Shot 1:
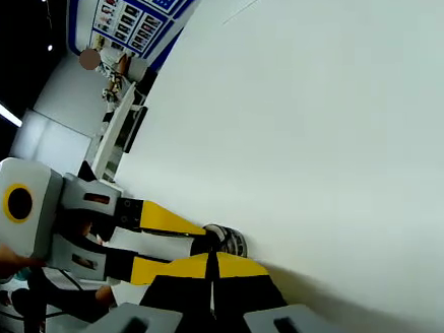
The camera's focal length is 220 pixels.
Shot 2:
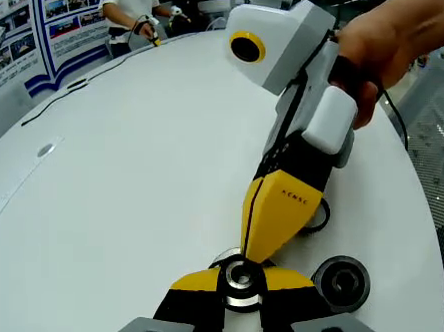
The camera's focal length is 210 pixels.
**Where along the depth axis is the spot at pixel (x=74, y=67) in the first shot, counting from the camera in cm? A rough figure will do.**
About 340 centimetres from the camera.

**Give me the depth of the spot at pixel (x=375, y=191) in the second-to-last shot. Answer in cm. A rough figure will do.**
Roughly 9 centimetres.

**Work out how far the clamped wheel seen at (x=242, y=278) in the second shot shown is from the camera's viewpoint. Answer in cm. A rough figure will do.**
Somewhere near 12 centimetres.

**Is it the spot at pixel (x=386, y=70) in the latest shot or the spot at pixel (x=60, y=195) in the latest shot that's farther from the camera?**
The spot at pixel (x=60, y=195) in the latest shot, I'd say.

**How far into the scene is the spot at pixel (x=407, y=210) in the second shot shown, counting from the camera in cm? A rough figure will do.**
Roughly 15 centimetres.

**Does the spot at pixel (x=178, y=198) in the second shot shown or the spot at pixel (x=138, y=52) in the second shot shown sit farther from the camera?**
Farther: the spot at pixel (x=138, y=52) in the second shot shown

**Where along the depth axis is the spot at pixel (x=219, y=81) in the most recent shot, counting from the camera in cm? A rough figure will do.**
Somewhere near 42 centimetres.

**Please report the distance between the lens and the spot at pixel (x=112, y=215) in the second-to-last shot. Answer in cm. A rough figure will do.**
Roughly 14 centimetres from the viewpoint.

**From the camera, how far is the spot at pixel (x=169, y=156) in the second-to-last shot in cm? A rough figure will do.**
I'd say 32 centimetres.

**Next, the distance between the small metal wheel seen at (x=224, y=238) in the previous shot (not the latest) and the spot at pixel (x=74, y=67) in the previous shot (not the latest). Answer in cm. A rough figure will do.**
498 centimetres

